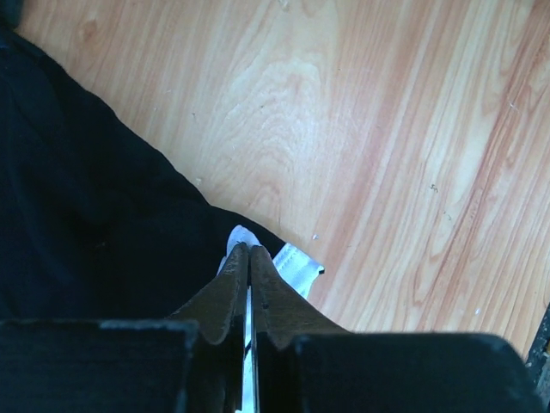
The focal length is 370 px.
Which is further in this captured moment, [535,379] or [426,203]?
[535,379]

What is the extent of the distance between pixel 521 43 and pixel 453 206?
0.086 m

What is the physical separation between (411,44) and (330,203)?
84 mm

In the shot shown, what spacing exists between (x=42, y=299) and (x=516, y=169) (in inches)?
9.06

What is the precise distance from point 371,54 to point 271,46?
47 millimetres

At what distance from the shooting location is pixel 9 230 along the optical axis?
14.1 cm

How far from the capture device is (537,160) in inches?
7.76

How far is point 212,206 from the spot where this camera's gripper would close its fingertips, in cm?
2.8

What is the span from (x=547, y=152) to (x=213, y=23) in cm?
17.8

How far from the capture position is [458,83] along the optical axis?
0.185m

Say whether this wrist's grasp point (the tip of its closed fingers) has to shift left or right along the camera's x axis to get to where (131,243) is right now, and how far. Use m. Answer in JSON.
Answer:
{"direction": "left", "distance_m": 0.048}

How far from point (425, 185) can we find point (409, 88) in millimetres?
47

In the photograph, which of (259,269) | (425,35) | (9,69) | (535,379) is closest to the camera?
(259,269)

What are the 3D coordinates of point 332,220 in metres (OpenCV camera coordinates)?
(0.027, 0.007, 0.180)

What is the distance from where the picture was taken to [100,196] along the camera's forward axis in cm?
14.5

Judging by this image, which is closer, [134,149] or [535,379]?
[134,149]

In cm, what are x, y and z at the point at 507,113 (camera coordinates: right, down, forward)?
(11.5, -4.6, 19.1)

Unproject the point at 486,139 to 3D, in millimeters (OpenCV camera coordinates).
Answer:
(105, -33, 191)

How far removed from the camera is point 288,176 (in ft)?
0.571

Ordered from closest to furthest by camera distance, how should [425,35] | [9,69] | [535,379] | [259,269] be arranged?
[259,269] → [9,69] → [425,35] → [535,379]

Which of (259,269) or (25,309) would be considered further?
(25,309)

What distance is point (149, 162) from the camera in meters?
0.154

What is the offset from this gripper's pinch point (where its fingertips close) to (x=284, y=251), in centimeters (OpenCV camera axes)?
(1.4, 0.1, 1.4)

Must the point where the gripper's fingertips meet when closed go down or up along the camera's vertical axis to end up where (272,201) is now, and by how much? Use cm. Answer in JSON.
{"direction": "up", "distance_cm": 2.1}

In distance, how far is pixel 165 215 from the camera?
15.0cm

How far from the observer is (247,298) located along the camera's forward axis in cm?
9.6

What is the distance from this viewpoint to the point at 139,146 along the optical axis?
15.5 cm
